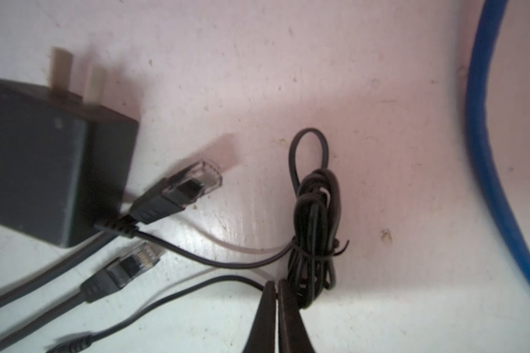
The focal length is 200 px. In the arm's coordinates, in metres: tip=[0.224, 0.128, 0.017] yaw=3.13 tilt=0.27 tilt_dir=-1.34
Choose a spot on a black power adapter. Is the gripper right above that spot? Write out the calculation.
Black power adapter: at (66, 140)
Going straight down, the gripper lands at: (272, 278)
Gap right in the picture ≈ -0.073 m
Gap up in the picture ≈ 0.067 m
Picture right, in the arm's axes = (cos(yaw), sin(yaw)) = (cos(3.13), sin(3.13)) = (-1.000, 0.012)
Picture up, in the arm's axes = (-sin(yaw), cos(yaw)) = (-0.012, -1.000)
Move = gap right * picture right + gap up * picture up = -0.073 * (-1.000, 0.012) + 0.067 * (-0.012, -1.000) = (0.072, -0.068) m
Goal = tip + move = (0.224, 0.128) + (0.072, -0.068) = (0.296, 0.060) m
Length of the move = sqrt(0.072^2 + (-0.068)^2) = 0.099 m
Lined up (within 0.02 m)? 0.099 >= 0.02, so no
